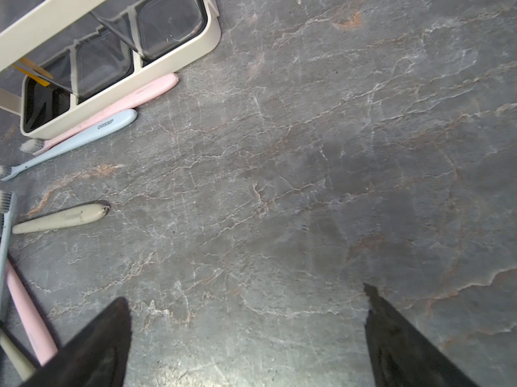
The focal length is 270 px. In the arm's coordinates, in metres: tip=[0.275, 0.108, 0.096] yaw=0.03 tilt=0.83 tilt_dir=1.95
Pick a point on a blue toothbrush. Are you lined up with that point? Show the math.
Blue toothbrush: pixel (91, 133)
Where the gripper would land if it went straight down: (295, 288)
Error right in the picture: about -0.189 m
Error up in the picture: about 0.122 m
Picture right, in the arm's axes = (cos(yaw), sin(yaw)) = (cos(0.03), sin(0.03)) = (1.000, 0.030)
Picture up, in the arm's axes = (-sin(yaw), cos(yaw)) = (-0.030, 1.000)
Move = error right * picture right + error up * picture up = -0.189 * (1.000, 0.030) + 0.122 * (-0.030, 1.000) = (-0.193, 0.116) m
Goal = tip + move = (0.275, 0.108) + (-0.193, 0.116) = (0.082, 0.224) m
Distance to move = sqrt((-0.193)^2 + 0.116^2) = 0.225 m
Lined up (within 0.02 m)? 0.225 >= 0.02, so no
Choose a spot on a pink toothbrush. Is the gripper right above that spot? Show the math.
Pink toothbrush: pixel (146, 93)
Where the gripper would land if it went straight down: (295, 288)
Error right in the picture: about -0.129 m
Error up in the picture: about 0.150 m
Picture right, in the arm's axes = (cos(yaw), sin(yaw)) = (cos(0.03), sin(0.03)) = (1.000, 0.030)
Picture up, in the arm's axes = (-sin(yaw), cos(yaw)) = (-0.030, 1.000)
Move = error right * picture right + error up * picture up = -0.129 * (1.000, 0.030) + 0.150 * (-0.030, 1.000) = (-0.134, 0.146) m
Goal = tip + move = (0.275, 0.108) + (-0.134, 0.146) = (0.141, 0.254) m
Distance to move = sqrt((-0.134)^2 + 0.146^2) = 0.198 m
Lined up (within 0.02 m)? 0.198 >= 0.02, so no
